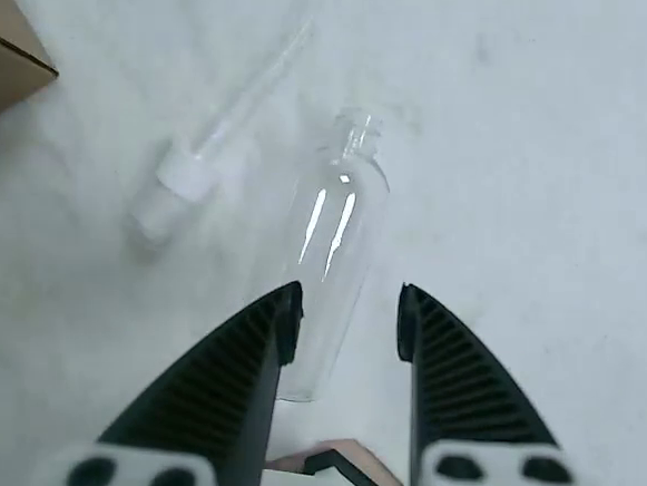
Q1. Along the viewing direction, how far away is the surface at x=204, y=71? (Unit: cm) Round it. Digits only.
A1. 23

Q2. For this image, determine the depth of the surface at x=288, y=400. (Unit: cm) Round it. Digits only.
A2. 23

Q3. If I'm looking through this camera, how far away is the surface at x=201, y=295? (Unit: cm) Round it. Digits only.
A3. 23

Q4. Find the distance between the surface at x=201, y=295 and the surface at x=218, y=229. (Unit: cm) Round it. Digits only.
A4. 3

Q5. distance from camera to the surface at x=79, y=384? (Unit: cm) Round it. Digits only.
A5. 23

